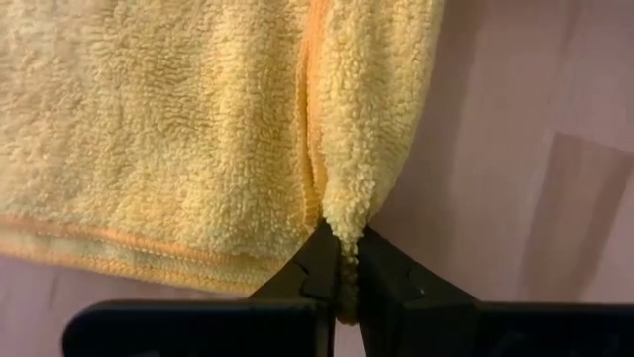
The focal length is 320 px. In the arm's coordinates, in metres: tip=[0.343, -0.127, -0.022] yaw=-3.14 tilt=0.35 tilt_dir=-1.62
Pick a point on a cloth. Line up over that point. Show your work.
Cloth: pixel (208, 118)
Going straight down, the gripper lands at: (349, 237)
Gap right in the image ≈ -0.044 m
Gap up in the image ≈ 0.039 m
Image right, in the arm's axes = (cos(yaw), sin(yaw)) = (cos(-3.14), sin(-3.14)) = (-1.000, -0.002)
Image up, in the arm's axes = (-sin(yaw), cos(yaw)) = (0.002, -1.000)
Move = gap right · image right + gap up · image up = -0.044 · (-1.000, -0.002) + 0.039 · (0.002, -1.000) = (0.044, -0.039) m
Goal = tip + move = (0.343, -0.127) + (0.044, -0.039) = (0.387, -0.166) m
Distance to move = √(0.044² + (-0.039)²) = 0.059 m
Lined up to begin with (within 0.02 m)? 0.059 ≥ 0.02, so no
